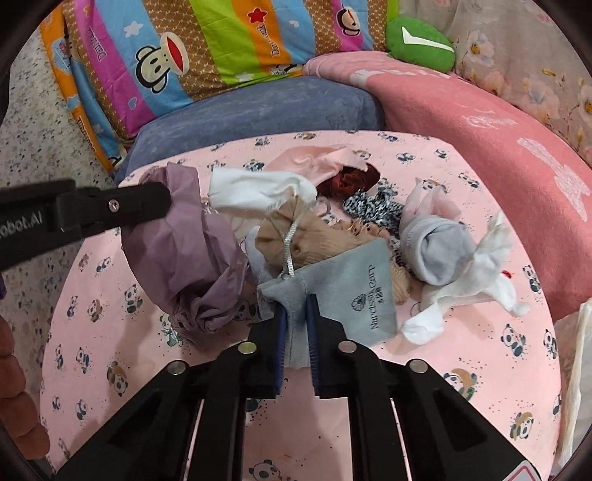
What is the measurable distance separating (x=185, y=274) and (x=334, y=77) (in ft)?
2.581

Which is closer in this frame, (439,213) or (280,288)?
(280,288)

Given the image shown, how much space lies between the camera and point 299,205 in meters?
0.140

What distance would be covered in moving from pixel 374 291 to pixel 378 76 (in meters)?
0.633

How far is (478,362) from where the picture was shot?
0.401 ft

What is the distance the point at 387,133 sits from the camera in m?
0.335

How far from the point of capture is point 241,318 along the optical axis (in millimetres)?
172

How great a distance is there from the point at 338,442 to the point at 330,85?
78.2cm

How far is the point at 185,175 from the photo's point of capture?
0.380 feet

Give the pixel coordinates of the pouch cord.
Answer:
(291, 232)

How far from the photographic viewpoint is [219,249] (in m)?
0.117

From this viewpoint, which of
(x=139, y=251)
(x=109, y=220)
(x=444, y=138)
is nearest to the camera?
(x=109, y=220)

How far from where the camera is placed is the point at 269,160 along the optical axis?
298 mm

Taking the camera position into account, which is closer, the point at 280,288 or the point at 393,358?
the point at 280,288

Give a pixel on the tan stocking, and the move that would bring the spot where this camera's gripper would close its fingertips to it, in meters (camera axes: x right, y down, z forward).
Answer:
(315, 241), offset (0.009, -0.041, 0.001)

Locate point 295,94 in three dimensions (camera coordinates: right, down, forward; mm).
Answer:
(-5, -437, 544)

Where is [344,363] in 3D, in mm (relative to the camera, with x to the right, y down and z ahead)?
(17, 41, 73)

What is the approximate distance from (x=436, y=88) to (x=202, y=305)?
0.679 m

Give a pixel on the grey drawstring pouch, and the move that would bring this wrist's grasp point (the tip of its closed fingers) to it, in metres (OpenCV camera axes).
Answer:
(348,289), offset (0.029, -0.013, 0.005)

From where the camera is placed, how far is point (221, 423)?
0.149ft
